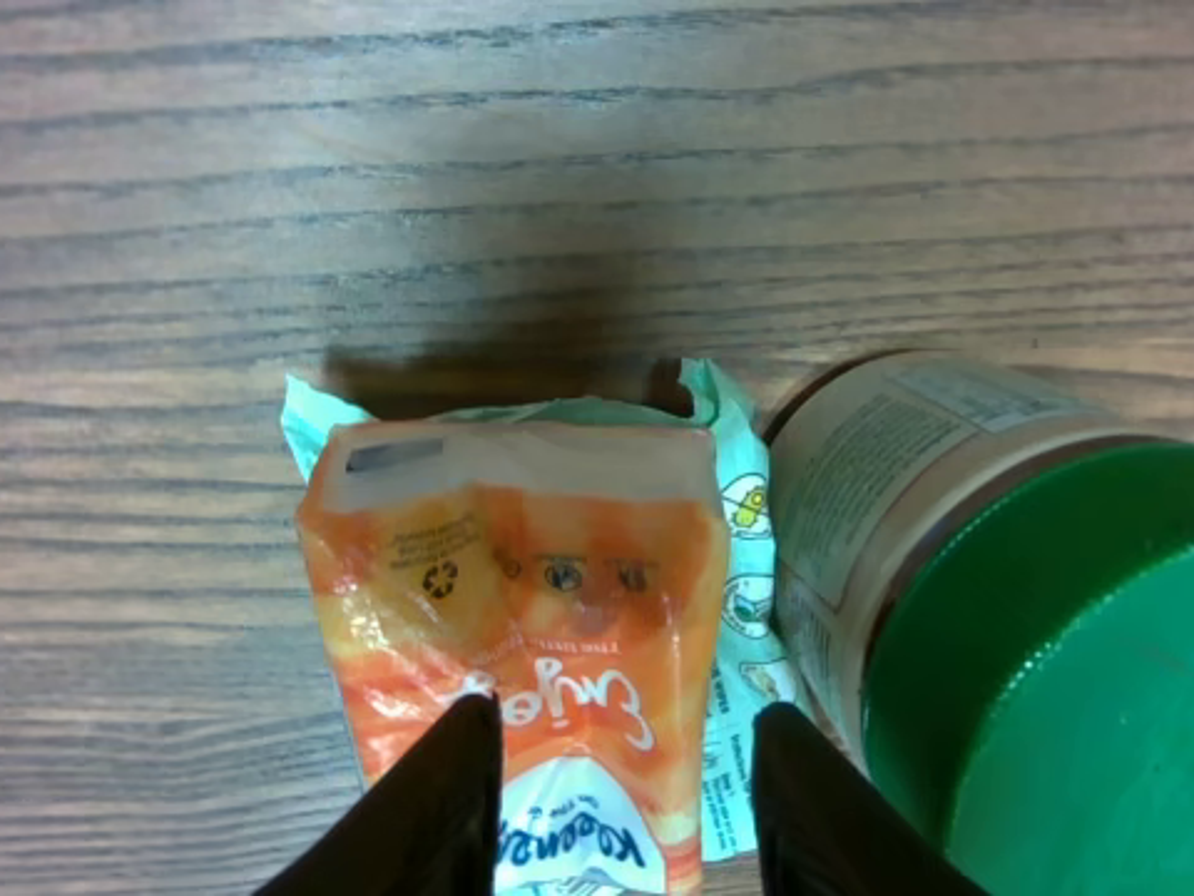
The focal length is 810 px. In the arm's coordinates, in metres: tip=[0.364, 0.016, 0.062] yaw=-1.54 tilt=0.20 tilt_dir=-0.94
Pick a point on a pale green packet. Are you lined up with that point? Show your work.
Pale green packet: at (754, 675)
Going straight down, the gripper lands at: (579, 515)
Gap right in the picture ≈ 0.027 m
Gap up in the picture ≈ -0.020 m
Picture right, in the arm's axes = (cos(yaw), sin(yaw)) = (cos(-1.54), sin(-1.54)) = (0.031, -1.000)
Picture up, in the arm's axes = (-sin(yaw), cos(yaw)) = (1.000, 0.031)
Move = gap right · picture right + gap up · picture up = 0.027 · (0.031, -1.000) + (-0.020) · (1.000, 0.031) = (-0.019, -0.028) m
Target = tip + move = (0.364, 0.016) + (-0.019, -0.028) = (0.345, -0.012) m
Distance to move = √((-0.019)² + (-0.028)²) = 0.034 m
Lined up (within 0.02 m)? 0.034 ≥ 0.02, so no
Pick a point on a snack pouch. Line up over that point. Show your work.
Snack pouch: at (518, 543)
Going straight down, the gripper lands at: (579, 515)
Gap right in the picture ≈ -0.012 m
Gap up in the picture ≈ 0.018 m (measured parallel to the ground, though from here the point appears below the landing spot)
Picture right, in the arm's axes = (cos(yaw), sin(yaw)) = (cos(-1.54), sin(-1.54)) = (0.031, -1.000)
Picture up, in the arm's axes = (-sin(yaw), cos(yaw)) = (1.000, 0.031)
Move = gap right · picture right + gap up · picture up = -0.012 · (0.031, -1.000) + 0.018 · (1.000, 0.031) = (0.018, 0.013) m
Target = tip + move = (0.364, 0.016) + (0.018, 0.013) = (0.382, 0.029) m
Distance to move = √(0.018² + 0.013²) = 0.022 m
Already lined up (within 0.02 m)? 0.022 ≥ 0.02, so no
